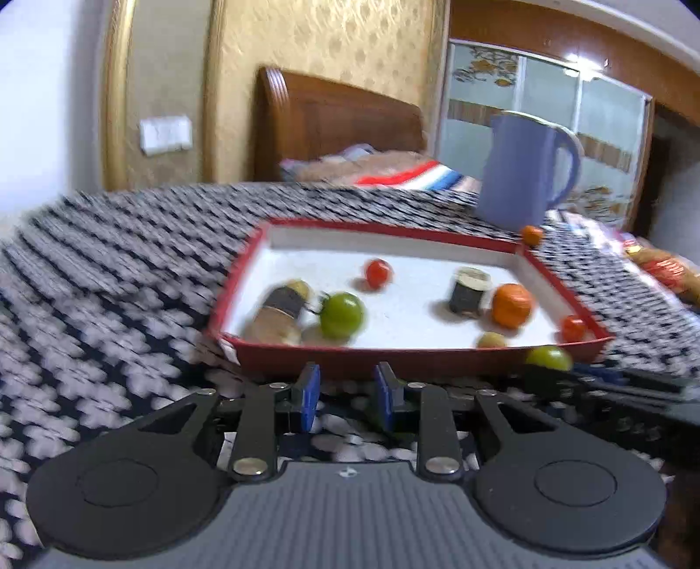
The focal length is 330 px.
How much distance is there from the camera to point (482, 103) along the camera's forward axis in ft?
9.749

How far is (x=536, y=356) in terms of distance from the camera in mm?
185

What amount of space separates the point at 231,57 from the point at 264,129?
333 mm

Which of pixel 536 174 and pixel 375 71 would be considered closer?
pixel 536 174

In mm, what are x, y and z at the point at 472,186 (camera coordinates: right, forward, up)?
(827, 1969, 693)

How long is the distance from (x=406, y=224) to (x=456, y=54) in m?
3.675

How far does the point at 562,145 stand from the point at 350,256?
20.62 inches

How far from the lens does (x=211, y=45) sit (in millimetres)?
766

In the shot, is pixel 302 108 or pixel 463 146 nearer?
pixel 302 108

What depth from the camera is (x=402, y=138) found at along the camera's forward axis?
2.146 meters

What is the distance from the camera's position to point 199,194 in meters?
0.532

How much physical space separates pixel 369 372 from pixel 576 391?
12.5cm

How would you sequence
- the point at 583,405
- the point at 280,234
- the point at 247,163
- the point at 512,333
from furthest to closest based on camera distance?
the point at 247,163 > the point at 280,234 > the point at 512,333 > the point at 583,405

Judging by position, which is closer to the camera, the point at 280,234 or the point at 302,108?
the point at 280,234

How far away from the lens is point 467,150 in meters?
3.260

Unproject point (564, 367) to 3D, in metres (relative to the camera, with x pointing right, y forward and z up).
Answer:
(0.140, 0.173, -0.049)

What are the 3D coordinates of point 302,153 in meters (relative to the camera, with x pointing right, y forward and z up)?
(-0.185, 1.262, 0.568)

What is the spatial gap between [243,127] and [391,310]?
1.128 metres

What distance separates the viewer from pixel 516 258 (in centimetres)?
38.3

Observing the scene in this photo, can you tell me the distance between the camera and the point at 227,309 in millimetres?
205

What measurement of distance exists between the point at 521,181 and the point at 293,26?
1.220 meters

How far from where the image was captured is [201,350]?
0.689 ft

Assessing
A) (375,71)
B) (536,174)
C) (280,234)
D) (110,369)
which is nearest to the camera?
(110,369)
